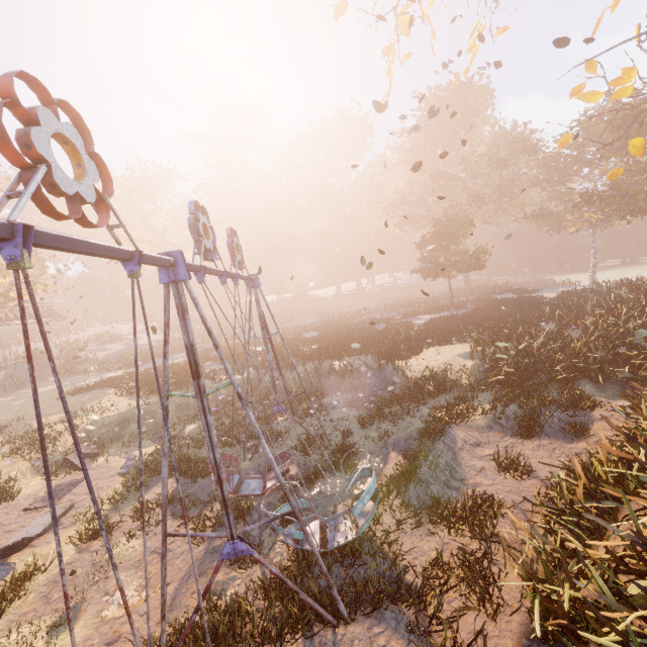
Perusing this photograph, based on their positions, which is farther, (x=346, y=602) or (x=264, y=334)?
(x=264, y=334)

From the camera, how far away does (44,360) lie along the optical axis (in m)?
37.2

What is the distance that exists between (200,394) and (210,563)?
4.96 m

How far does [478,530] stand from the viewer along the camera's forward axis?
6629 millimetres

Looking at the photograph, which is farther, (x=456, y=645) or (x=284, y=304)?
(x=284, y=304)

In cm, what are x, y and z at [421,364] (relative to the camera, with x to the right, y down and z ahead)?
(467, 196, 1549)

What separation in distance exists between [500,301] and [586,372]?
20.1 meters

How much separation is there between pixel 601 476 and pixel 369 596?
463 centimetres

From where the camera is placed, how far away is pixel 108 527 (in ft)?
28.3

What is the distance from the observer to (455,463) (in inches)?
355

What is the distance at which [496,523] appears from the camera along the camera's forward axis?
633 cm

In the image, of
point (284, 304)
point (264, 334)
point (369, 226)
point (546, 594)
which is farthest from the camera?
point (284, 304)

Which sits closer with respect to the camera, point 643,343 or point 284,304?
point 643,343

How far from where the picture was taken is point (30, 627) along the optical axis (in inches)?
247

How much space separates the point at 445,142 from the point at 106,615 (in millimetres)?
50432

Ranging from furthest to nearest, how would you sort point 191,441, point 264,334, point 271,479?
point 191,441
point 264,334
point 271,479

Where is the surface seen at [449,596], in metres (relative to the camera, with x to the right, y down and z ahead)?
(2.15, 4.68, 5.54)

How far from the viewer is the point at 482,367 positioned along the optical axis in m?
13.9

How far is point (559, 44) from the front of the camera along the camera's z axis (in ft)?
26.8

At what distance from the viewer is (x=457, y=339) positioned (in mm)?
18172

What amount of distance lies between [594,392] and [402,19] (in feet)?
47.1

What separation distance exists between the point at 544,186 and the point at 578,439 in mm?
41371

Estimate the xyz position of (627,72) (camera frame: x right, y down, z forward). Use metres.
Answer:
(9.60, -7.94, 10.22)
